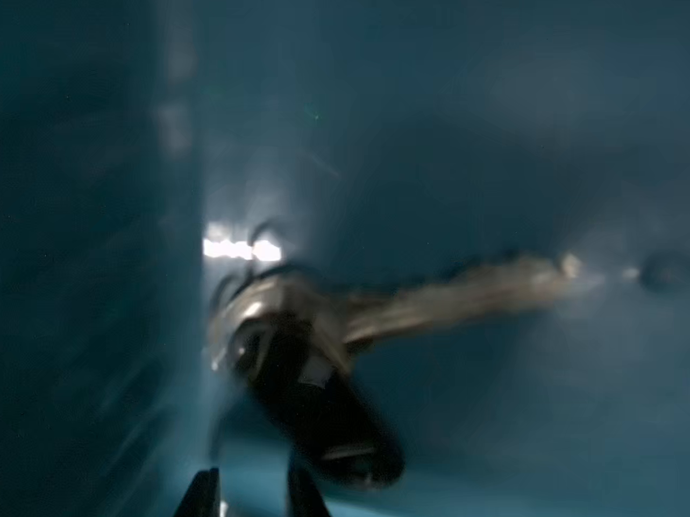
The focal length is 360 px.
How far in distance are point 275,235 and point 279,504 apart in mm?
78

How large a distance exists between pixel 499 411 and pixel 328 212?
0.046 meters

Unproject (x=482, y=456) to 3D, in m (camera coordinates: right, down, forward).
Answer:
(0.026, 0.037, 0.078)

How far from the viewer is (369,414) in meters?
0.078

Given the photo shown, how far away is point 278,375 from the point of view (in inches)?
3.04

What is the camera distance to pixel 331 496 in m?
0.093

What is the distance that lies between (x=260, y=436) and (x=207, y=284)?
0.138 ft

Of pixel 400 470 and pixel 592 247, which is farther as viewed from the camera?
pixel 400 470

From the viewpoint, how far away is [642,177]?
5.2 centimetres

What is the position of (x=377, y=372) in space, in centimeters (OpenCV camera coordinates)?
(0.6, 2.1, 7.3)

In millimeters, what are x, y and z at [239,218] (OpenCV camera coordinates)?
(-19, -7, 62)

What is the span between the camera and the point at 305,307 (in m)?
0.069

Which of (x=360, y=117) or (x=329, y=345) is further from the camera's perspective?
(x=329, y=345)

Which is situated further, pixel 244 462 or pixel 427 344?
pixel 244 462

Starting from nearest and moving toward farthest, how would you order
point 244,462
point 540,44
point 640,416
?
1. point 540,44
2. point 640,416
3. point 244,462

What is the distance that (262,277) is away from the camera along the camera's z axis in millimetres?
67

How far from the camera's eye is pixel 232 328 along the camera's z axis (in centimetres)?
7.4

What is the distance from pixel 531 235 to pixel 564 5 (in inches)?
0.97

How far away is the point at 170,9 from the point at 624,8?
0.051 meters

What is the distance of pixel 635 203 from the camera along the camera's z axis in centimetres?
5.3

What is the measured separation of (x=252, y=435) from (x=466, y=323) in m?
0.058

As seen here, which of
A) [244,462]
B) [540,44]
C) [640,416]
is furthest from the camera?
[244,462]

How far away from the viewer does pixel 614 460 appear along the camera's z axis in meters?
0.073
